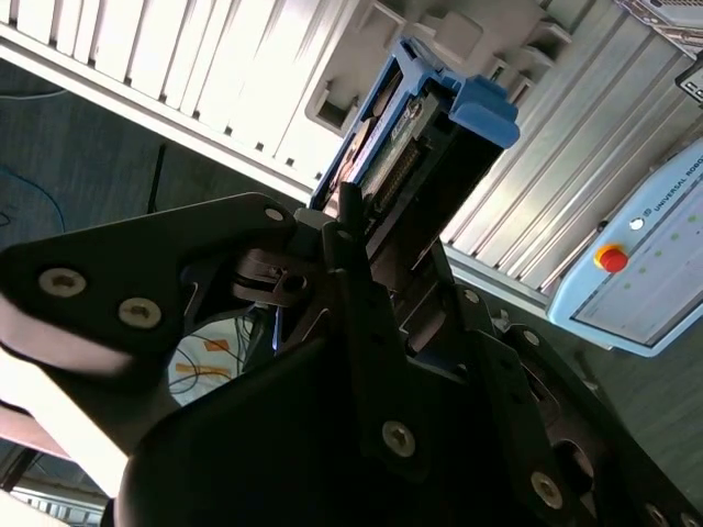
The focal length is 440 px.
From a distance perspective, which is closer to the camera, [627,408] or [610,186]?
[610,186]

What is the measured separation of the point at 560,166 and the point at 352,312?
52.8 cm

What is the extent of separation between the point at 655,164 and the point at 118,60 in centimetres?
64.0

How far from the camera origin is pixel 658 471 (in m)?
0.093

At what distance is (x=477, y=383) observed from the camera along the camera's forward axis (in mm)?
93

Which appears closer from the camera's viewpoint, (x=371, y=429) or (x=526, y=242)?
(x=371, y=429)

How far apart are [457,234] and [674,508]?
0.514 m

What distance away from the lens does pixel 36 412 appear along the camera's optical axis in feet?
0.237

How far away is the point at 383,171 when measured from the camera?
0.480 feet

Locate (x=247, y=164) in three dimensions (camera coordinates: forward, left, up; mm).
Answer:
(534, 127, 119)

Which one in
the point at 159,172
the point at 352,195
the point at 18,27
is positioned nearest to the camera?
the point at 352,195

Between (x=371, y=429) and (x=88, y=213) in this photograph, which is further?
(x=88, y=213)

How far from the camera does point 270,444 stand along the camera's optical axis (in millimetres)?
64

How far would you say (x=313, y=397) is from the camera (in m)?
0.075

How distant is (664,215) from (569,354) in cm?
150.0

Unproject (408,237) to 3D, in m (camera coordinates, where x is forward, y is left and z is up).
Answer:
(0.135, -0.018, 0.007)

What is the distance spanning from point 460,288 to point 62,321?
0.327 ft

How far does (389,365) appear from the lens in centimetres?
8.2

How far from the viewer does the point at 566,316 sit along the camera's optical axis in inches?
23.76

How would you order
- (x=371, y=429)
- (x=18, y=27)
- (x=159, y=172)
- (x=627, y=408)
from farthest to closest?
(x=627, y=408)
(x=159, y=172)
(x=18, y=27)
(x=371, y=429)

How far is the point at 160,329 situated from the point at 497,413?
63mm

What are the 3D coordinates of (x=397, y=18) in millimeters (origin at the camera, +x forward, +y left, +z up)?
(408, -44, 230)

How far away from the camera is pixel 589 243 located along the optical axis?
59.0 cm
